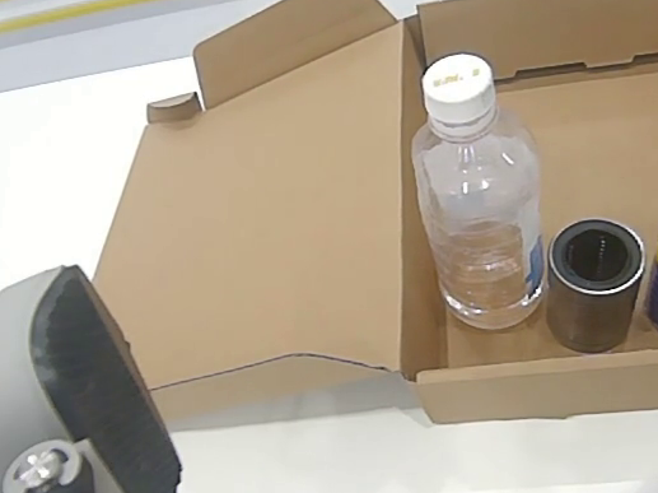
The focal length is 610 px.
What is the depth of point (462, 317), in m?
0.39
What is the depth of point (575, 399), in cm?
33.2
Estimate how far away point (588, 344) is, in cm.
36.2
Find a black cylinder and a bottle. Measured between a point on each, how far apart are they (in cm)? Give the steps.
Black cylinder: pixel (596, 264), depth ≈ 33.6 cm
Bottle: pixel (476, 162), depth ≈ 29.5 cm
Gap in the image plane ≈ 8.6 cm
Depth gap = 33.6 - 29.5 = 4.1 cm
Straight-line distance = √(gap in the image plane² + depth gap²) = √(8.6² + 4.1²) = 9.5 cm
